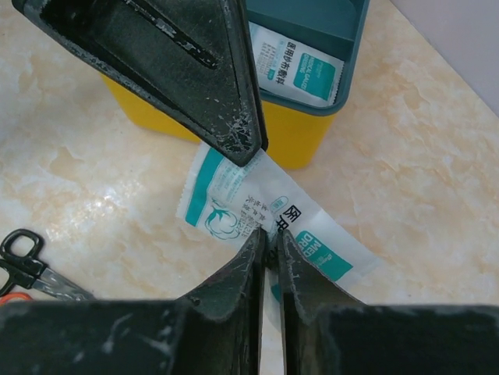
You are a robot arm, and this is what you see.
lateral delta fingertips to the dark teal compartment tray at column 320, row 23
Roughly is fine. Right: 4 cm.
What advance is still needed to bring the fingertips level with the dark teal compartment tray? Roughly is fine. 23 cm.
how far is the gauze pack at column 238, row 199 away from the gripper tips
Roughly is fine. 2 cm.
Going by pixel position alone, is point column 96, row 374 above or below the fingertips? Below.
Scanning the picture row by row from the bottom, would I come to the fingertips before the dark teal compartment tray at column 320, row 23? Yes.
